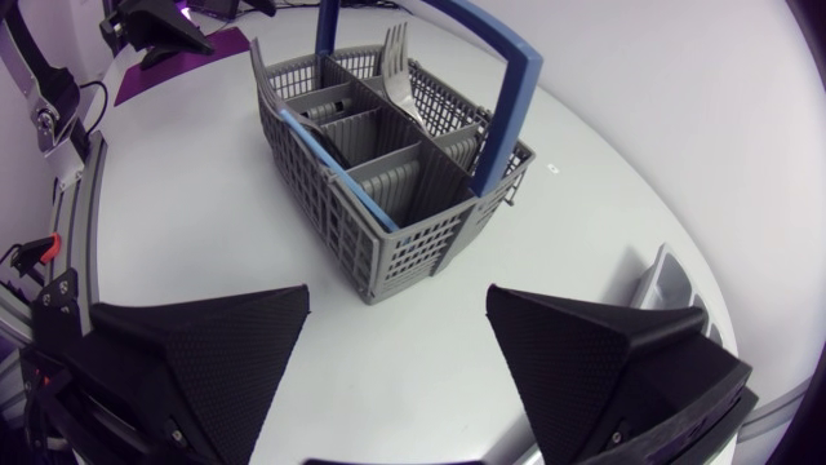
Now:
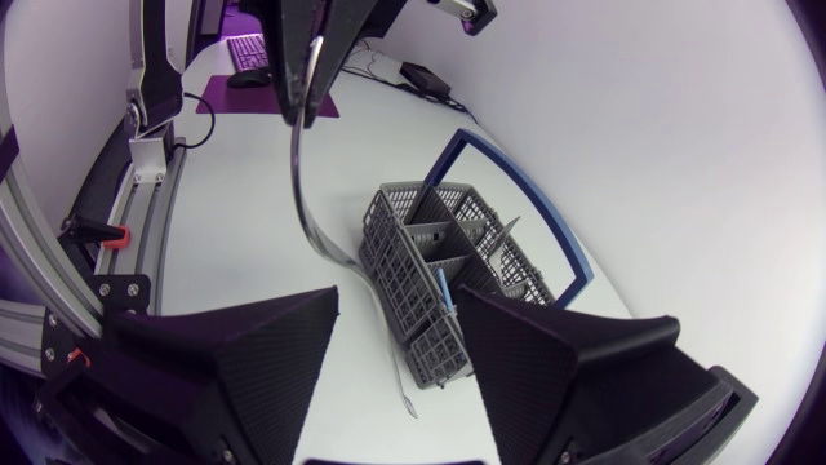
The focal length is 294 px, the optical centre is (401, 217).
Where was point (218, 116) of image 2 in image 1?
[135, 98]
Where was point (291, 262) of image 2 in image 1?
[204, 200]
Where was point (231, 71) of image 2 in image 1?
[141, 58]
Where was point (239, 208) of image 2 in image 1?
[154, 169]
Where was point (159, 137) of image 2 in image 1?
[68, 137]
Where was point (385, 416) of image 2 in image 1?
[334, 352]
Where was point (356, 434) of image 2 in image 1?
[303, 384]
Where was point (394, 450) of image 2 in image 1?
[355, 396]
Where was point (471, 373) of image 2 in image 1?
[441, 270]
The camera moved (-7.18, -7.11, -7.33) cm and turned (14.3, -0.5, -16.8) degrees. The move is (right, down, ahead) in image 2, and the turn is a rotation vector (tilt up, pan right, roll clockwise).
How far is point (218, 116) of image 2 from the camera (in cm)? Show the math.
Same point in image 1: (135, 98)
Lens distortion: too large to triangulate
Estimated depth ≈ 51.6 cm
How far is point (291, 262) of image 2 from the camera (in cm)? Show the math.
Same point in image 1: (204, 200)
Lens distortion: too large to triangulate
Estimated depth ≈ 35.4 cm
